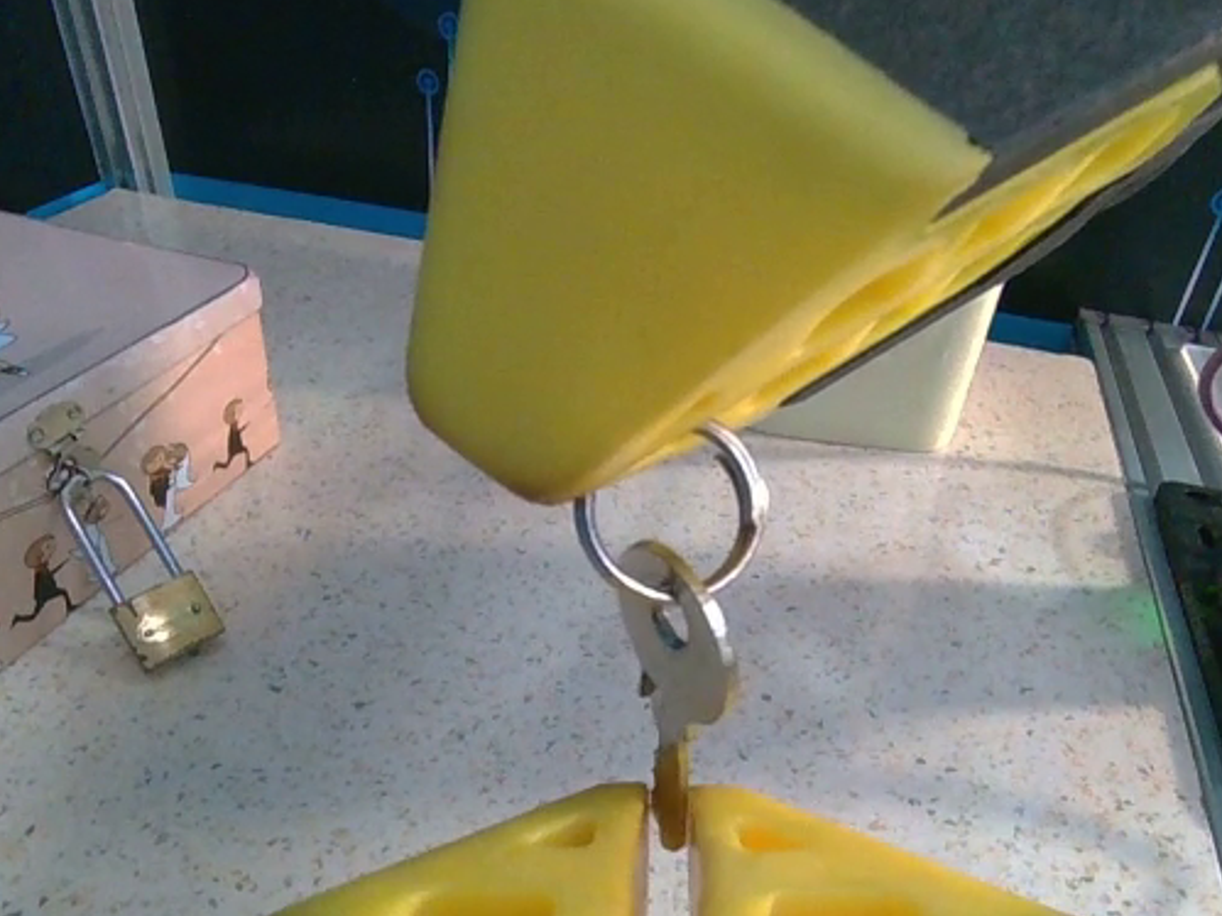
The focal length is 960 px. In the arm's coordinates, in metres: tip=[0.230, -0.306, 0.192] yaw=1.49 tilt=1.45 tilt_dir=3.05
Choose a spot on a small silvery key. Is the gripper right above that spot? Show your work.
Small silvery key: pixel (684, 664)
Spot straight below the gripper: (666, 838)
Error right in the picture ≈ -0.001 m
Error up in the picture ≈ -0.001 m
Picture right, in the arm's axes = (cos(yaw), sin(yaw)) = (cos(1.49), sin(1.49)) = (0.081, 0.997)
Picture up, in the arm's axes = (-sin(yaw), cos(yaw)) = (-0.997, 0.081)
Move = error right × picture right + error up × picture up = -0.001 × (0.081, 0.997) + (-0.001) × (-0.997, 0.081) = (0.001, -0.001) m
Goal = tip + move = (0.230, -0.306) + (0.001, -0.001) = (0.231, -0.307) m
Distance to move = √(0.001² + (-0.001)²) = 0.001 m
Lined up (within 0.02 m)? 0.001 < 0.02, so yes
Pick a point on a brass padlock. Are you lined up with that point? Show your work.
Brass padlock: pixel (172, 613)
Spot straight below the gripper: (666, 838)
Error right in the picture ≈ -0.165 m
Error up in the picture ≈ 0.191 m
Picture right, in the arm's axes = (cos(yaw), sin(yaw)) = (cos(1.49), sin(1.49)) = (0.081, 0.997)
Picture up, in the arm's axes = (-sin(yaw), cos(yaw)) = (-0.997, 0.081)
Move = error right × picture right + error up × picture up = -0.165 × (0.081, 0.997) + 0.191 × (-0.997, 0.081) = (-0.204, -0.149) m
Goal = tip + move = (0.230, -0.306) + (-0.204, -0.149) = (0.026, -0.455) m
Distance to move = √((-0.204)² + (-0.149)²) = 0.253 m
Lined up (within 0.02 m)? 0.253 ≥ 0.02, so no
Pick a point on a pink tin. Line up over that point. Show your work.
Pink tin: pixel (18, 393)
Spot straight below the gripper: (666, 838)
Error right in the picture ≈ -0.217 m
Error up in the picture ≈ 0.222 m
Picture right, in the arm's axes = (cos(yaw), sin(yaw)) = (cos(1.49), sin(1.49)) = (0.081, 0.997)
Picture up, in the arm's axes = (-sin(yaw), cos(yaw)) = (-0.997, 0.081)
Move = error right × picture right + error up × picture up = -0.217 × (0.081, 0.997) + 0.222 × (-0.997, 0.081) = (-0.239, -0.198) m
Goal = tip + move = (0.230, -0.306) + (-0.239, -0.198) = (-0.009, -0.504) m
Distance to move = √((-0.239)² + (-0.198)²) = 0.310 m
Lined up before moving (within 0.02 m)? 0.310 ≥ 0.02, so no
